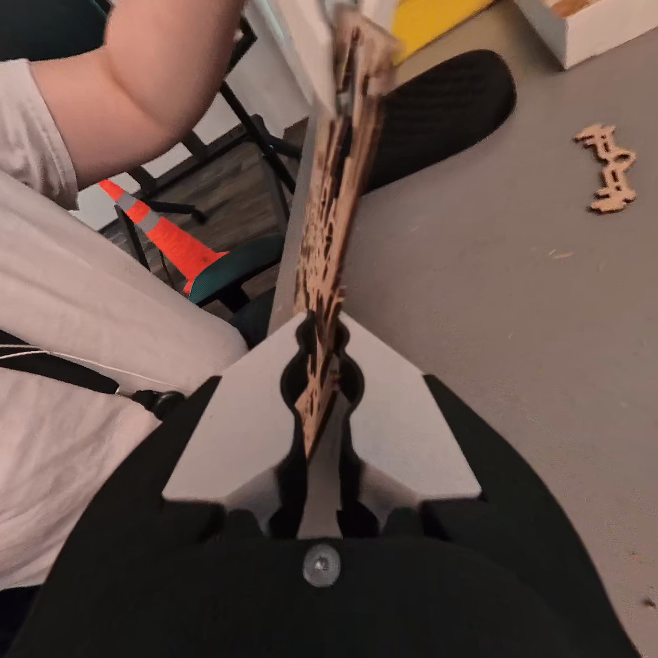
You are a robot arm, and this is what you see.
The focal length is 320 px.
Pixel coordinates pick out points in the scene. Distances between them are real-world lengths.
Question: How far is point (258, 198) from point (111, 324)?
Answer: 208.6 cm

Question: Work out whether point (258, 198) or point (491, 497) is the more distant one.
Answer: point (258, 198)

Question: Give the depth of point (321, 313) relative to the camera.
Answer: 13.3 cm

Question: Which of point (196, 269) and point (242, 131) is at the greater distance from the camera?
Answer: point (196, 269)

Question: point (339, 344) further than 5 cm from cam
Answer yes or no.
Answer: yes

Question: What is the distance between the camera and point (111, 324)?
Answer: 30.6 cm

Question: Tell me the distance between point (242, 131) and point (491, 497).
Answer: 176.4 cm

